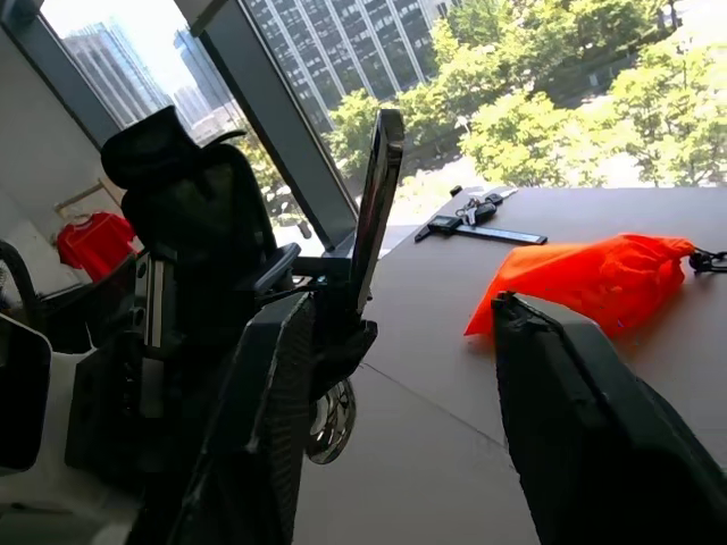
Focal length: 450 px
Camera-to-pixel (389, 386) range, in millimetres? Answer in JSON.
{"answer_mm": 500}

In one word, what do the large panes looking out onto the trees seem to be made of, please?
Glass

So how far away from us is pixel (379, 124) in this picture, in millimetres? Answer in JSON.
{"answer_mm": 111}

I'd like the distance from the camera to the orange bag at (591, 278). (Unit: millimetres) Answer in JSON.
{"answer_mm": 411}

Depth check: is pixel (466, 405) in front of pixel (473, 341) from the camera's point of view? Answer in JSON.
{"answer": true}

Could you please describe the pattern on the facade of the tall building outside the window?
Repeating vertical stripes and windows

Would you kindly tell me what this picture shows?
A tilted view past dark gripper jaws shows an office with a pale table holding a drawstring bag, a caliper and keys, a black chair to the left, and large windows looking out on trees and tall buildings.

